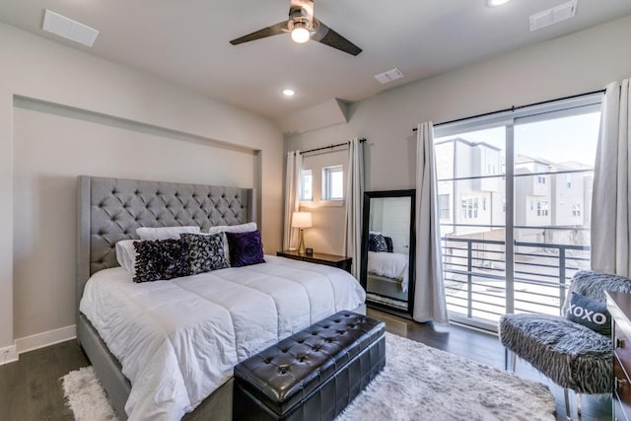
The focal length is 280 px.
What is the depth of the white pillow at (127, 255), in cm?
263.2
